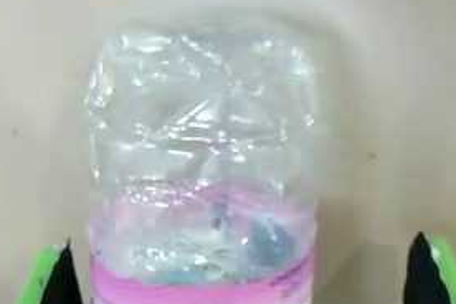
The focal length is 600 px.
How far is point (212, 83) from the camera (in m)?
0.13
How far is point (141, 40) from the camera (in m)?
0.15
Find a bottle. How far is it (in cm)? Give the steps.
Location: (204, 114)
Edges: (91, 245), (314, 240)
Size in the image = sqrt((314 - 91)^2 + (245 - 240)^2) = 223 px
Actual size: about 4.8 cm
Depth = focal length * actual size / size in the image = 600 * 4.8 / 223 = 12.9 cm
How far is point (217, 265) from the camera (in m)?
0.12
